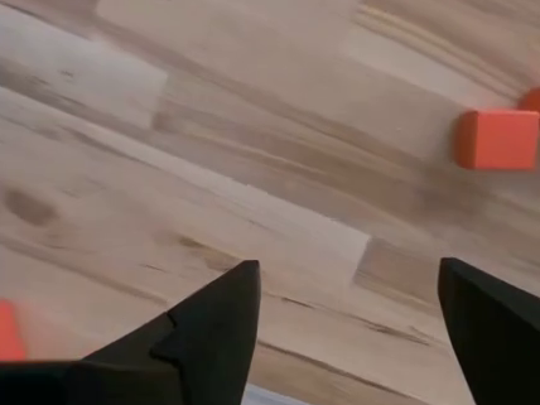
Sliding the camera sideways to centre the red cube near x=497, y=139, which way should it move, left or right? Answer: right
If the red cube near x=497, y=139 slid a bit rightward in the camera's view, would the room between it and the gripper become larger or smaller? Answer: larger
